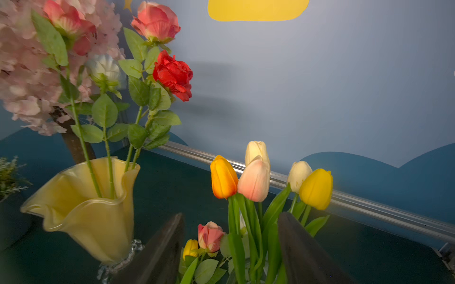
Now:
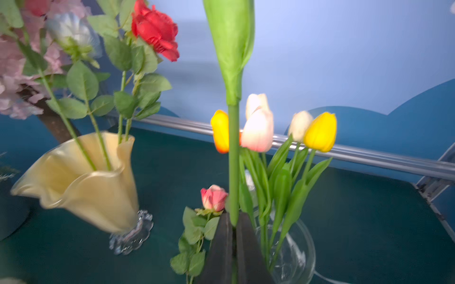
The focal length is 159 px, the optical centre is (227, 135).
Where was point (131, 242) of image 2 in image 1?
[118, 275]
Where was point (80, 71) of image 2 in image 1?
[105, 102]
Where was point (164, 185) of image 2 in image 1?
[163, 214]
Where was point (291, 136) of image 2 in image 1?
[289, 185]
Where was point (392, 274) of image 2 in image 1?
out of view
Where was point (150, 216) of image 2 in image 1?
[143, 248]
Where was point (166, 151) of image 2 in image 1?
[171, 178]
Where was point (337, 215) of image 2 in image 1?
[346, 276]
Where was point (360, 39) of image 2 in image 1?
[365, 94]
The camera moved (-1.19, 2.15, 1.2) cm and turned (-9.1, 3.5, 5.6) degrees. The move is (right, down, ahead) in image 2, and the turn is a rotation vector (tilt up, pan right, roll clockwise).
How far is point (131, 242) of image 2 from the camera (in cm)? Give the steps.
Match in image 1: (118, 275)
Lens distortion: small, but non-square pixels can throw off triangulation
Depth by eye: about 35.5 cm
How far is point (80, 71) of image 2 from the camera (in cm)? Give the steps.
Match in image 1: (105, 102)
Lens distortion: small
Corrected for the turn = (105, 102) rotated by (9.1, -3.5, -5.6) degrees = (79, 86)
Parallax in y = 86 - 71 = 15 px
Pixels from centre = 86 - 135 = -49 px
Depth = (focal length * move down - pixels from centre * move ahead) / parallax = (159 * 2.15 - (-49) * 1.2) / 15 = (341.85 - (-58.8)) / 15 = 400.65 / 15 = 26.7 cm
